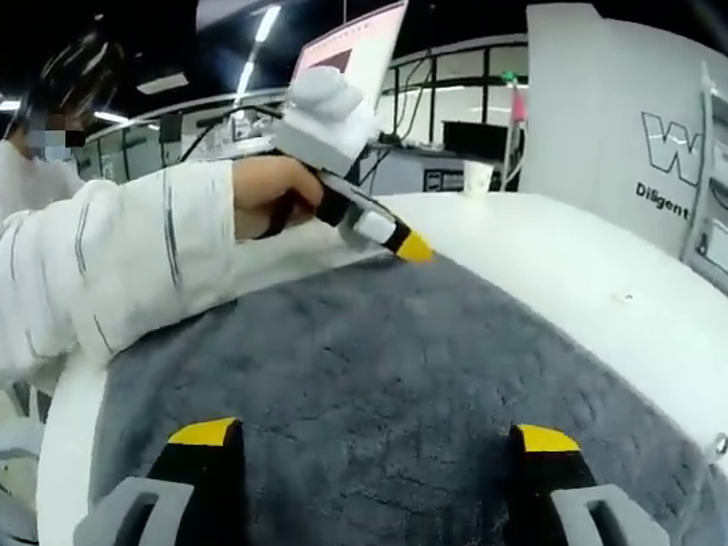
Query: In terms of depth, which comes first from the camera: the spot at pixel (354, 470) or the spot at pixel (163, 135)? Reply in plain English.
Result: The nearer one is the spot at pixel (354, 470).
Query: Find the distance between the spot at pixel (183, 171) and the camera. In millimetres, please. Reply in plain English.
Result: It's about 162 mm away.
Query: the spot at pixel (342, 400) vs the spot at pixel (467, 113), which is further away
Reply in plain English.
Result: The spot at pixel (467, 113) is further away.
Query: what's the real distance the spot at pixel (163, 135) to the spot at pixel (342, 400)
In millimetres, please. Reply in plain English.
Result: Around 3674 mm, point to point.
